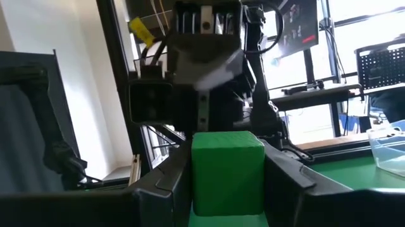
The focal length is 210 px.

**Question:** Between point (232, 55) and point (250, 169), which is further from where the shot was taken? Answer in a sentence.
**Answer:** It would be point (232, 55).

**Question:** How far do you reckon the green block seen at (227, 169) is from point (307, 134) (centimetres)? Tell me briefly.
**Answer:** approx 323 centimeters

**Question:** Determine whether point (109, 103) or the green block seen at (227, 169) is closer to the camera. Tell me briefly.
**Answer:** Should be the green block seen at (227, 169).

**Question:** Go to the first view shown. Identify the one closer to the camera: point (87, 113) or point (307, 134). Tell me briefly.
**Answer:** Going with point (87, 113).

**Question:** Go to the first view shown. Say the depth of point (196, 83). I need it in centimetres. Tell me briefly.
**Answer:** Depth: 11 centimeters.

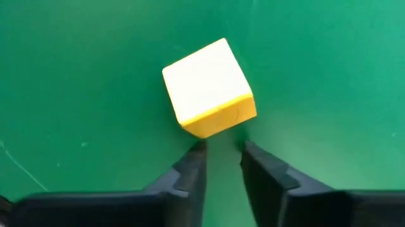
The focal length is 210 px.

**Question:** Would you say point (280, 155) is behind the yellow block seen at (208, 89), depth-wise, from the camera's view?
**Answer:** yes

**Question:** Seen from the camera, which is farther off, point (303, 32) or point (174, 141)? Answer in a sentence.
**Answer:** Point (174, 141) is further away.

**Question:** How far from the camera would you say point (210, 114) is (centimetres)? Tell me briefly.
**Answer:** Maybe 8 centimeters.

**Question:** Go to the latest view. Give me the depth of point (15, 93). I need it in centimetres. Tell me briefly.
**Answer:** Looks like 10 centimeters.

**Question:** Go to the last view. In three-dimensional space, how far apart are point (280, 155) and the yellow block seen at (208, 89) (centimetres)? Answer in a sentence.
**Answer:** That's roughly 7 centimeters.

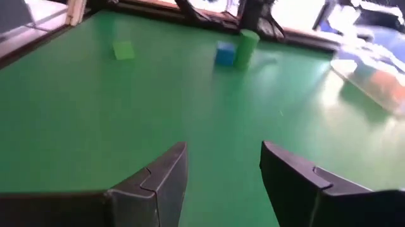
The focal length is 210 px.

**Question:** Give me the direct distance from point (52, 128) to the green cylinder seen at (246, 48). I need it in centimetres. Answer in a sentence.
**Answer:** I get 30 centimeters.

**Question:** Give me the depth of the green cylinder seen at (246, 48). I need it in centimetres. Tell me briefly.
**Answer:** Looks like 35 centimeters.

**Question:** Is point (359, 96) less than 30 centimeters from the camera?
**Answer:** no

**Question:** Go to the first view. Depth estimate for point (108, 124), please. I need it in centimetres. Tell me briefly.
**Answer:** Roughly 294 centimeters from the viewpoint.

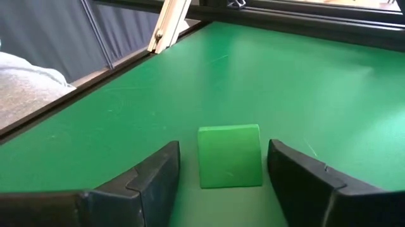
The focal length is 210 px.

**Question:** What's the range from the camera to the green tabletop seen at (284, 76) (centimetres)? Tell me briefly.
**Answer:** About 16 centimeters.

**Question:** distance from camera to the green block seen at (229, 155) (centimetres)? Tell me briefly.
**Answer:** 10 centimeters from the camera.

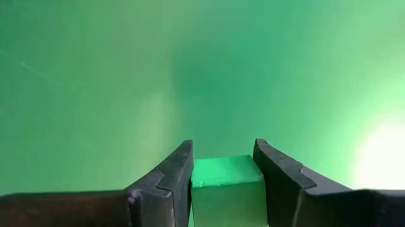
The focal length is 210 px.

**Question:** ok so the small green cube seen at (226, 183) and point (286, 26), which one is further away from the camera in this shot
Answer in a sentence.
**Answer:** It would be point (286, 26).

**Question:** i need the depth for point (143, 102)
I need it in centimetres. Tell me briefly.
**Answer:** Roughly 19 centimeters from the viewpoint.

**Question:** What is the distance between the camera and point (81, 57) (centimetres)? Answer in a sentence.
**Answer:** I'd estimate 17 centimeters.

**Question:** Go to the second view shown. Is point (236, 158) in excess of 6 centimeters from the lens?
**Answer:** yes

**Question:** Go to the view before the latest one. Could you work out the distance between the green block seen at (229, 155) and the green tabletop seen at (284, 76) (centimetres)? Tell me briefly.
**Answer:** 9 centimeters or so.

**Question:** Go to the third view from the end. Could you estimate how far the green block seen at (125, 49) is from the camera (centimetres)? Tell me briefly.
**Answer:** Roughly 34 centimeters from the viewpoint.

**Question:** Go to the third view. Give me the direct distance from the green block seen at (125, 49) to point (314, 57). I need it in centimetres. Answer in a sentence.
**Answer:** I get 42 centimeters.

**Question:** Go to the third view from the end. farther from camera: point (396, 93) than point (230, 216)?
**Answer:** yes

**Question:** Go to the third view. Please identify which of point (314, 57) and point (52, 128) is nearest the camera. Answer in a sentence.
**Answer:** Pretty sure it's point (52, 128).

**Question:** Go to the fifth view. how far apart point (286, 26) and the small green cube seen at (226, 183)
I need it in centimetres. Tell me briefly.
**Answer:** Best guess: 17 centimeters.

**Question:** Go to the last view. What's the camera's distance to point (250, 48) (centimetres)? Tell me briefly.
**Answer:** 19 centimeters.

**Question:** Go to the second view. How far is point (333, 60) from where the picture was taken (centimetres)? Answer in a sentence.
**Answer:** It's about 10 centimeters away.

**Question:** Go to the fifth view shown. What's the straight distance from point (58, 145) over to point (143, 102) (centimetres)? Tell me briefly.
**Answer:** Roughly 9 centimeters in a straight line.

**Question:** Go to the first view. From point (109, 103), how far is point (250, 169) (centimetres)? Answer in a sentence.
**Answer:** I get 313 centimeters.

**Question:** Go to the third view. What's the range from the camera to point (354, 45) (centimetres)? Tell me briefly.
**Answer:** Roughly 43 centimeters from the viewpoint.

